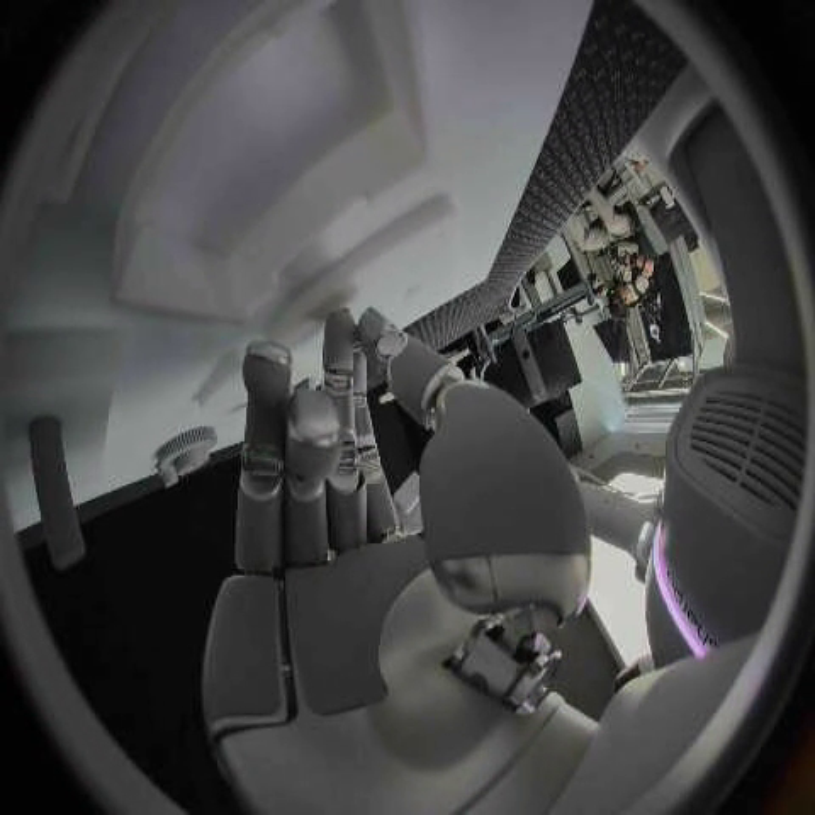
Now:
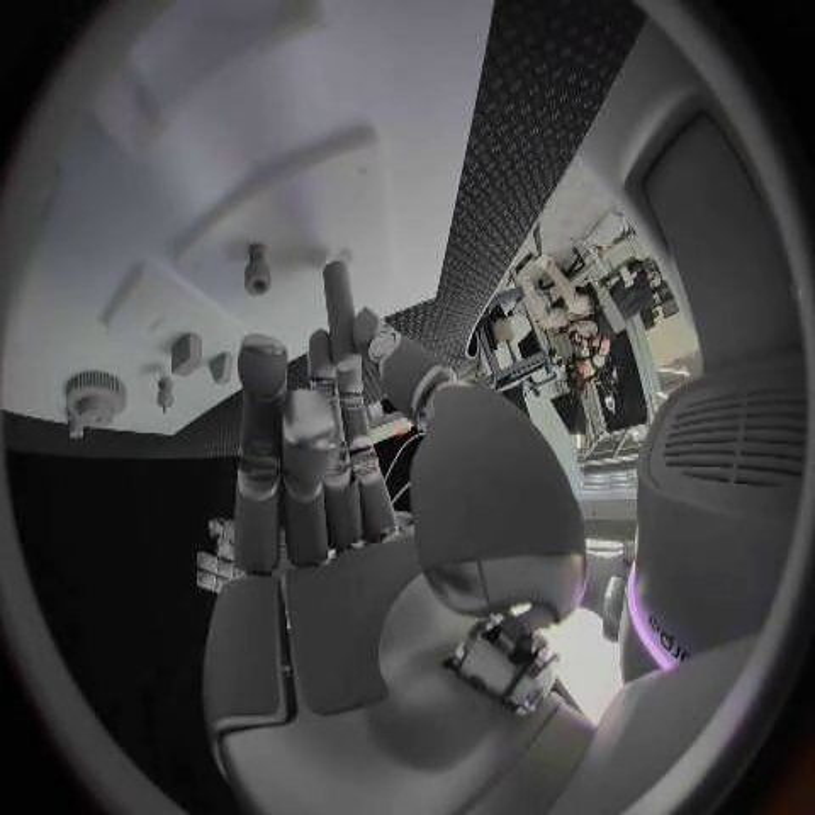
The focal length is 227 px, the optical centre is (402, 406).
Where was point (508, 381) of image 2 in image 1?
[549, 314]
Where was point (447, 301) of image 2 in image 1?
[495, 276]
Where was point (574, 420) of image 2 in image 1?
[618, 347]
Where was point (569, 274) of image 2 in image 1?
[606, 191]
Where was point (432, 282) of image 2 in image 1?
[484, 269]
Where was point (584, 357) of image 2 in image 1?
[626, 282]
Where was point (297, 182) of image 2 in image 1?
[377, 261]
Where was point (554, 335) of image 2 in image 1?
[594, 257]
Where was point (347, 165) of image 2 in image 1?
[422, 234]
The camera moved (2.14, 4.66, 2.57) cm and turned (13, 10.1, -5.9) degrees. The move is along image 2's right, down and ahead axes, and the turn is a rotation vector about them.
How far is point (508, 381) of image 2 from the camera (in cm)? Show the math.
Match in image 1: (549, 314)
Lens distortion: too large to triangulate
Estimated depth ~ 117.2 cm
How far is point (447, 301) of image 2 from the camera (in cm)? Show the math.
Match in image 1: (495, 276)
Lens distortion: too large to triangulate
Estimated depth ~ 26.4 cm
